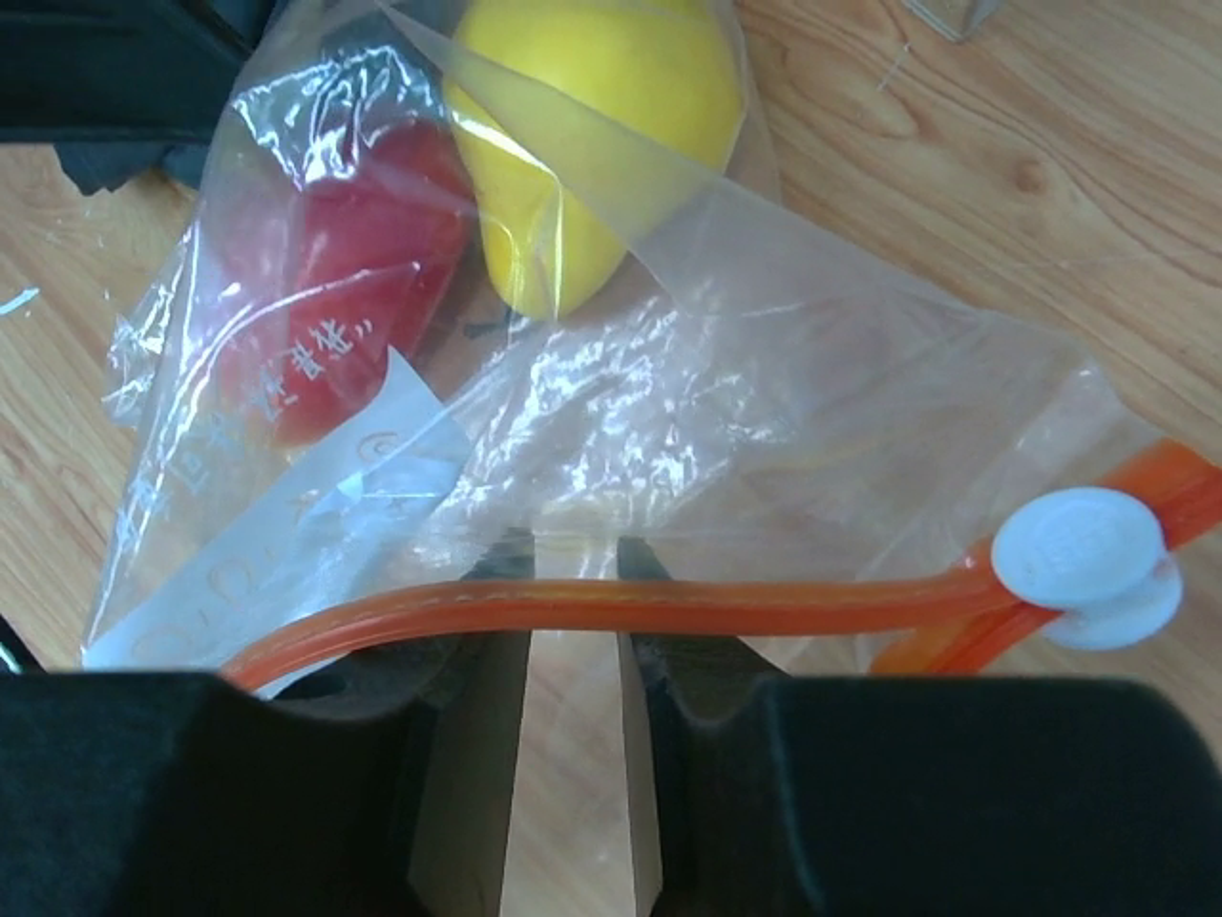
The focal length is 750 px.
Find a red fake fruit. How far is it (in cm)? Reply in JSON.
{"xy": [337, 266], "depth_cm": 20.3}
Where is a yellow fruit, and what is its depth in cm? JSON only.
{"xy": [652, 65], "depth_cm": 18.0}
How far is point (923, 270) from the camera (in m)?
0.202
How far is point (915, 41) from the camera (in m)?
0.201
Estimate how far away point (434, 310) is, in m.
0.214
